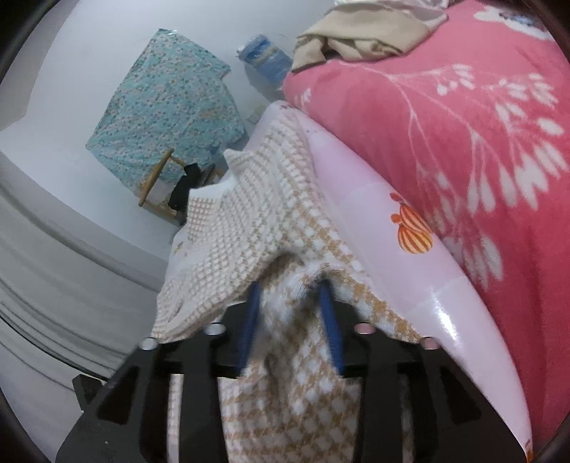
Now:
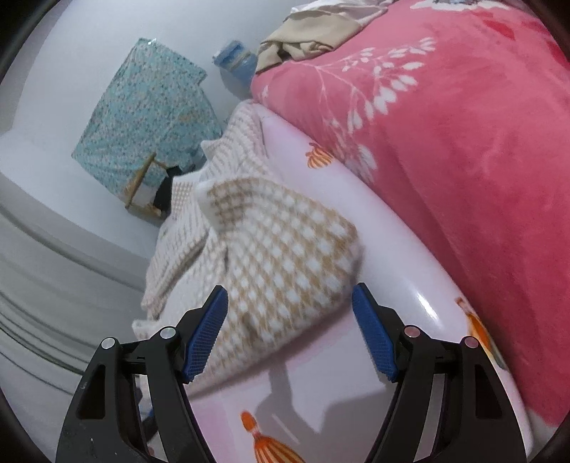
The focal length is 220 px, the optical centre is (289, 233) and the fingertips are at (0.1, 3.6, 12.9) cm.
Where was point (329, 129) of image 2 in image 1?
[428, 184]
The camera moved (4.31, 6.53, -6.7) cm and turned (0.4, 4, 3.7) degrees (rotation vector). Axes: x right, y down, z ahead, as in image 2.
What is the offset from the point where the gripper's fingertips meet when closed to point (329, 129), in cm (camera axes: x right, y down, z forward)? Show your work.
Match in image 1: (428, 184)
Lens distortion: too large to triangulate
Depth ≈ 19.7 cm
Right of the camera ≈ 3.9 cm
Down from the camera ≈ -10.3 cm
Offset = (right, down, depth) - fingertips = (3.9, -10.3, 19.7) - (0.1, 3.6, 12.9) = (3.8, -13.9, 6.8) cm
Would the fingertips close on that exact spot? no
